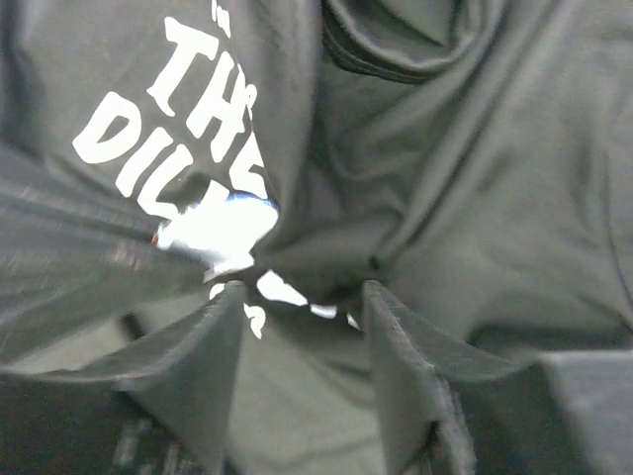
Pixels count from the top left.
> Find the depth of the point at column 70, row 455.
About 4.8 cm from the camera.
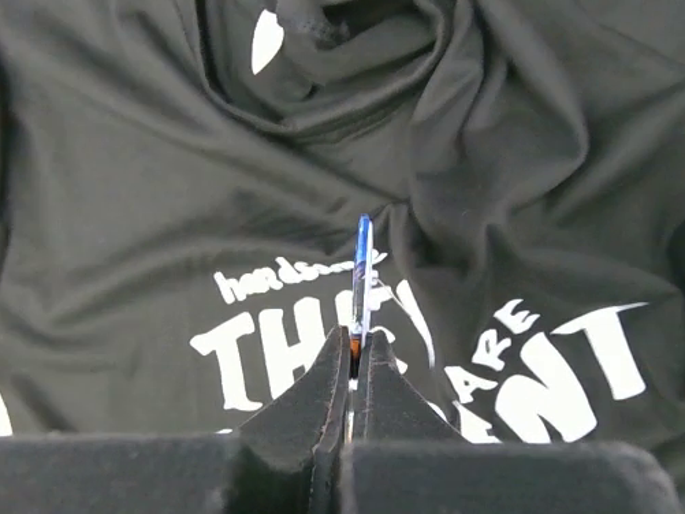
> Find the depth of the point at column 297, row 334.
About 24.8 cm from the camera.
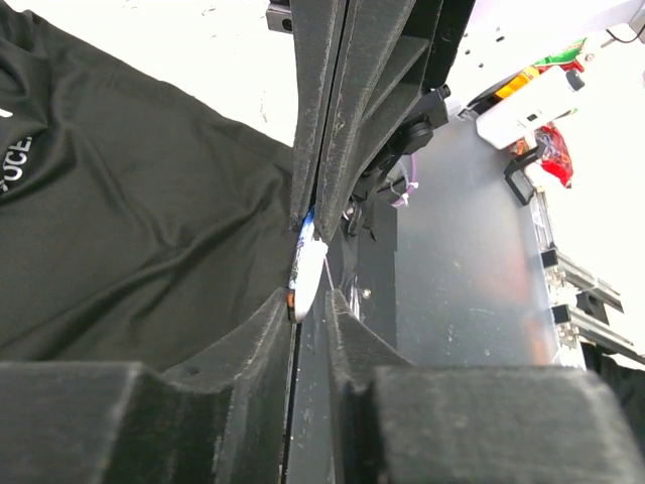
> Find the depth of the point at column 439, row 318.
About 50.0 cm from the camera.
